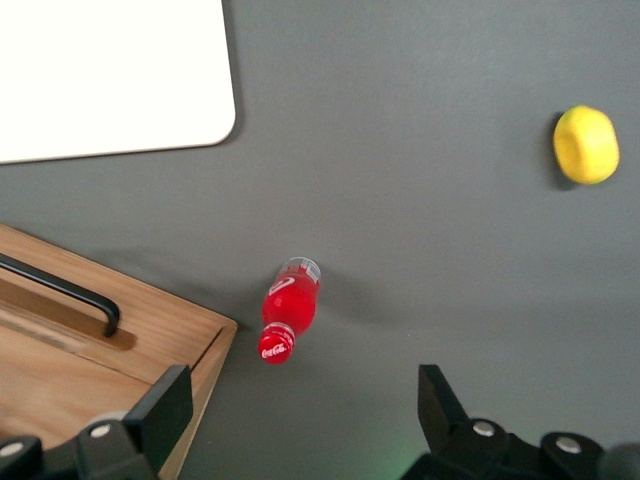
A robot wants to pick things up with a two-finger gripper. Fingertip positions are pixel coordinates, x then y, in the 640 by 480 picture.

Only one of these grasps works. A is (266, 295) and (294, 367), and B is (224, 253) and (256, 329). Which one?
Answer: A

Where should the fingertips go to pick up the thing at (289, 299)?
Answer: [[249, 326], [310, 331]]

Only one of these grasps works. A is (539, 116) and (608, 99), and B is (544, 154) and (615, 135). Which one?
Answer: B

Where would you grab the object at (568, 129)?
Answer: [[549, 168], [612, 120]]

